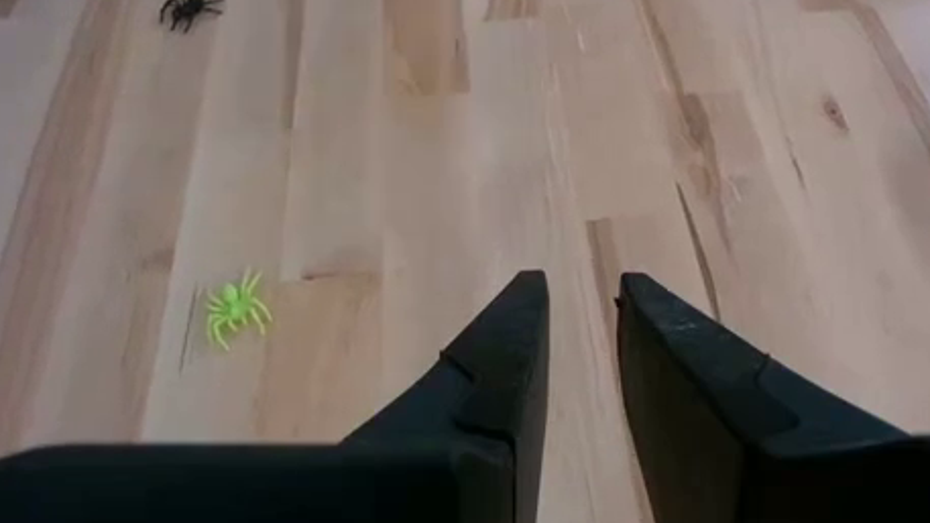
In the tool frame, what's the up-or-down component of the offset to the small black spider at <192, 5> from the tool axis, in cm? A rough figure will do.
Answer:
Up by 3 centimeters.
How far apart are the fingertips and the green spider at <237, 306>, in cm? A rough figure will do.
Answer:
21 centimeters.
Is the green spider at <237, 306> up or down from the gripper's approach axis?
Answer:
Down.
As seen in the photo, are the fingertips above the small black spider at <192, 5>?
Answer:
No.
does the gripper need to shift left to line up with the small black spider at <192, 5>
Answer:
Yes.
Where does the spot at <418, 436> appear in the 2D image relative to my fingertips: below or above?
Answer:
Below.
